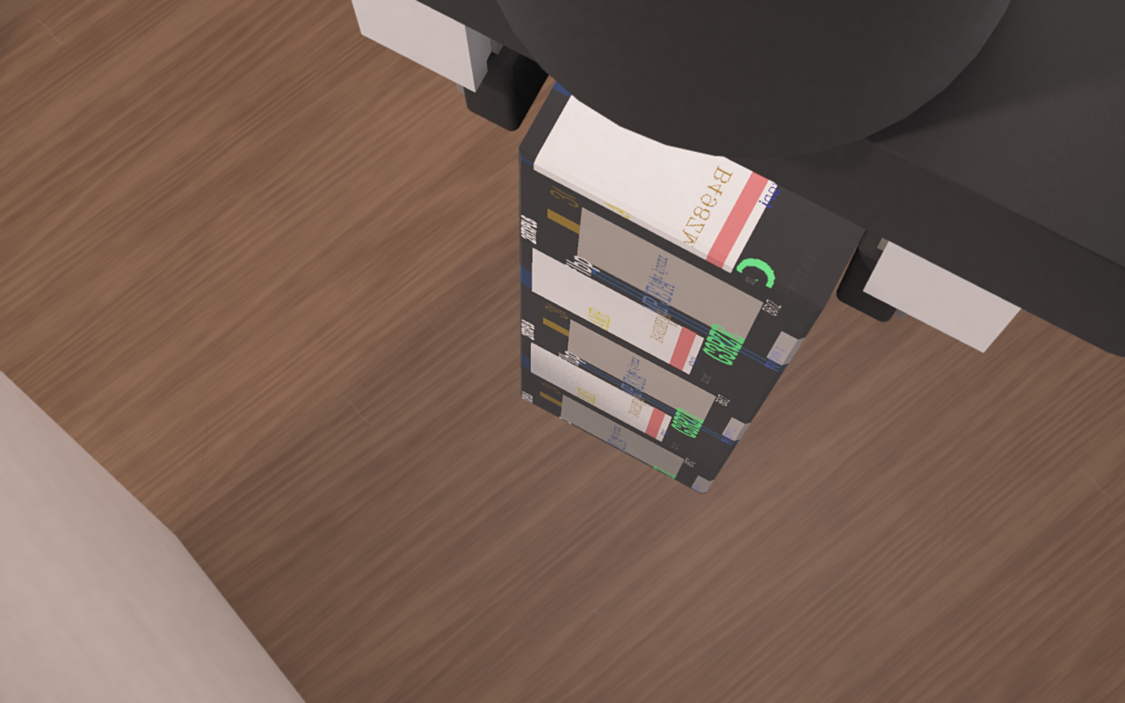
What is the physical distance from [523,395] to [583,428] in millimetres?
15

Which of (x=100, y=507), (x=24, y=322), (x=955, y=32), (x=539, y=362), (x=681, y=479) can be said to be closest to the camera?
(x=955, y=32)

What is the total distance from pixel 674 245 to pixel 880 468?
1.30m

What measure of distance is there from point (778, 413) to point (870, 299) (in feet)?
4.21

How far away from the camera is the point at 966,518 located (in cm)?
156.8

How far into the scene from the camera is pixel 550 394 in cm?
45.9

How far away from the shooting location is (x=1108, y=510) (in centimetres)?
156.9

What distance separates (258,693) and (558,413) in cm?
66.1

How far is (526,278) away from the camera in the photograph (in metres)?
0.36

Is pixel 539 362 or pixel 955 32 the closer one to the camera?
pixel 955 32

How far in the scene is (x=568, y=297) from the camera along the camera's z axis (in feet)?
1.19

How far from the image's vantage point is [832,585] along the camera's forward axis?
1.56 metres

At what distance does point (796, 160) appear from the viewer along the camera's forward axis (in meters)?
0.25

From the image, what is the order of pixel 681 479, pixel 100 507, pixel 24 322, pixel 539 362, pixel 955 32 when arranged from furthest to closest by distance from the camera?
pixel 24 322 → pixel 100 507 → pixel 681 479 → pixel 539 362 → pixel 955 32

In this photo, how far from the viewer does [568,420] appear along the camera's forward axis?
0.48m

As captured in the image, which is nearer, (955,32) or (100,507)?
(955,32)

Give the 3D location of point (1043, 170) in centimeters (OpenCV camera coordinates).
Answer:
(5.1, -1.9, 22.8)

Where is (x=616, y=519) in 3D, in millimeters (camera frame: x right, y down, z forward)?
(39, 122, 1568)

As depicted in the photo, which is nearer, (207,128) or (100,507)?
(100,507)

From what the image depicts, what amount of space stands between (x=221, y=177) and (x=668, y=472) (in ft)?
3.94

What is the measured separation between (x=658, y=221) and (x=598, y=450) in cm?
129.1

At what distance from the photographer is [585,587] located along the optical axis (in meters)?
1.55

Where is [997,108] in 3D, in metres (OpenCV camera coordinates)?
(0.046, -0.026, 0.229)
